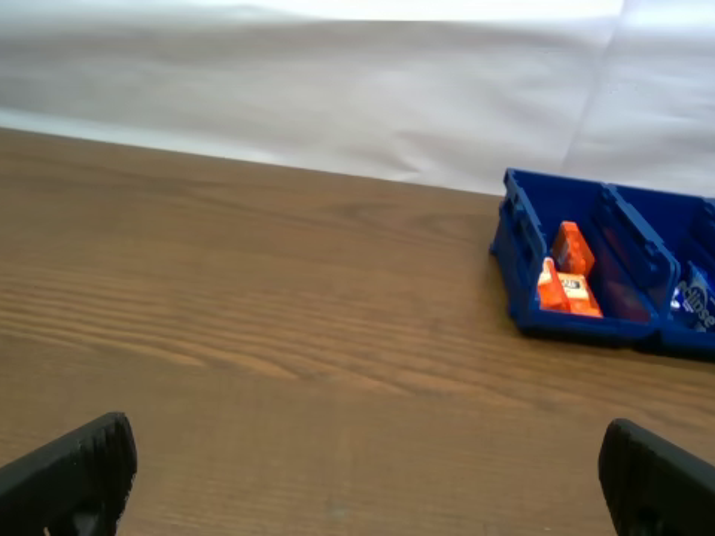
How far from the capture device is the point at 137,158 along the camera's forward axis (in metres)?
0.588

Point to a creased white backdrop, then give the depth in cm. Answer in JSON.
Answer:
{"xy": [337, 90], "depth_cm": 55.8}

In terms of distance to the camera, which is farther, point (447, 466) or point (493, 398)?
point (493, 398)

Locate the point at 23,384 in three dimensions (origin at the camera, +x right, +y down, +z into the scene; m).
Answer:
(-0.206, 0.072, 0.295)

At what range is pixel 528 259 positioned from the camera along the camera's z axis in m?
0.384

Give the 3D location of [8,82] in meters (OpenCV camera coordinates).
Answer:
(-0.428, -0.227, 0.586)

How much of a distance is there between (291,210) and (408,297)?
17.8 centimetres

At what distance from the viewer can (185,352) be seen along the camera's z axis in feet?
1.090

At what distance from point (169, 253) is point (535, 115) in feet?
1.387

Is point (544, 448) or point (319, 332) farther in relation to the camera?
point (319, 332)

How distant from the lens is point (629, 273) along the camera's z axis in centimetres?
39.4

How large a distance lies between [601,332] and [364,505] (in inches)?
9.00

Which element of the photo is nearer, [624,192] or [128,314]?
[128,314]

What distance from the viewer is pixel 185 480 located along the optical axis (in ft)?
0.838

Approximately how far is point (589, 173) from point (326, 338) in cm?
41.3

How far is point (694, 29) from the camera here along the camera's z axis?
495 mm

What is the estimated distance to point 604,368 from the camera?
14.33 inches

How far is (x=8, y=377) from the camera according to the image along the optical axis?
298mm
